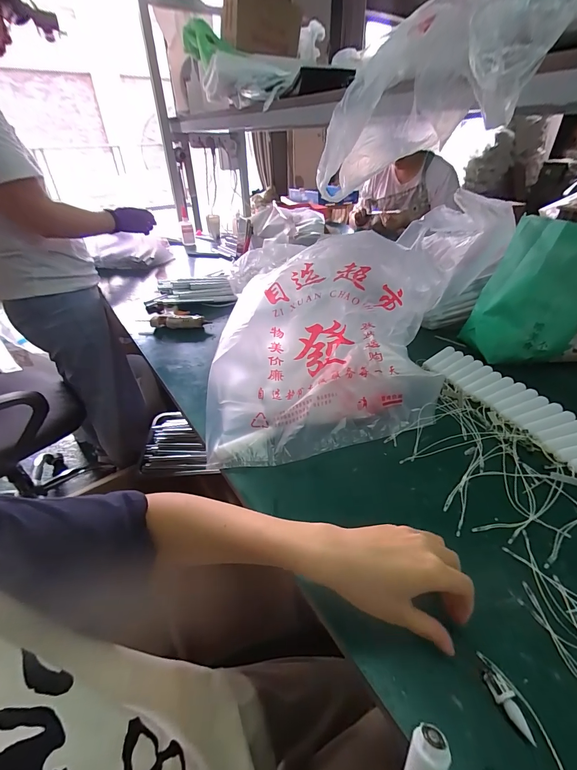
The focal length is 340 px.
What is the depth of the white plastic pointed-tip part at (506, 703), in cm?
24.8
